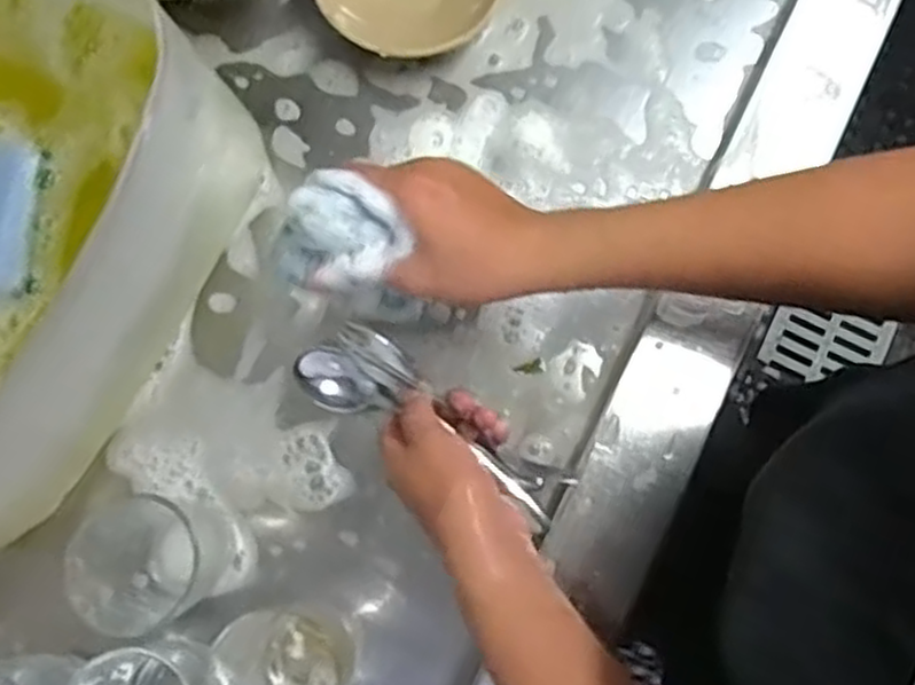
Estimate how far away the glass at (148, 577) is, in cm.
53.8
